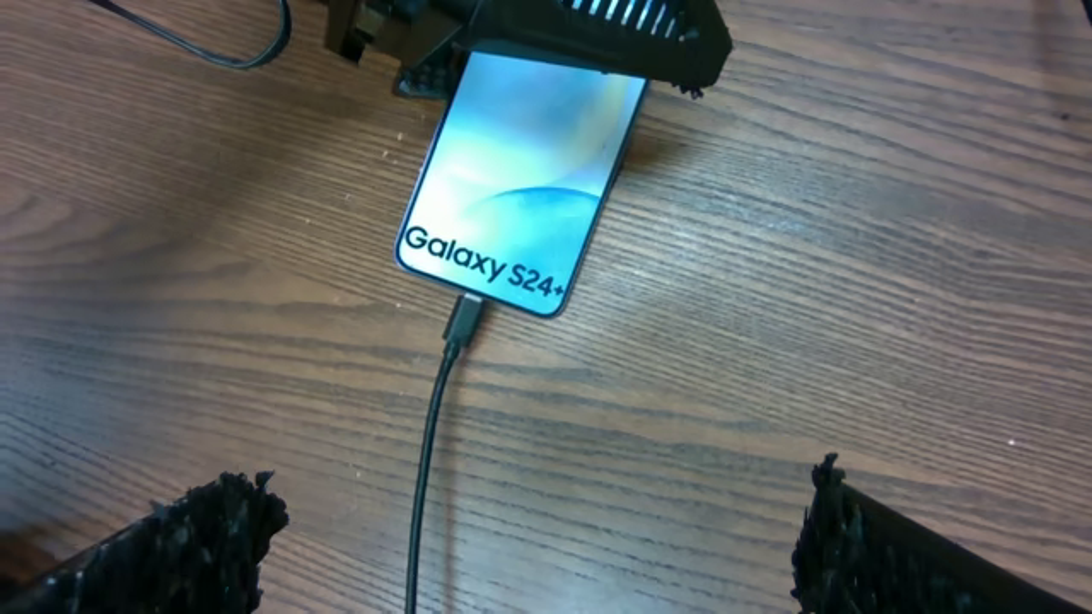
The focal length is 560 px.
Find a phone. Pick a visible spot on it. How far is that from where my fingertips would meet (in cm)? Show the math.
Where the fingertips would meet: pixel (539, 507), depth ≈ 9.5 cm
Phone: pixel (533, 133), depth ≈ 24.0 cm
Ahead = object depth − fingertip depth = 24.0 − 9.5 = 14.5 cm
Right of the fingertips ≈ -0.3 cm
Down from the fingertips ≈ -10.9 cm
Total distance = √(ahead² + right² + down²) = √(14.5² + (-0.3)² + (-10.9)²) = 18.1 cm
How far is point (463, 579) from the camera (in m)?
0.25
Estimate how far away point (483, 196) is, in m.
0.24
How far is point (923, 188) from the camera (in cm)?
21.9
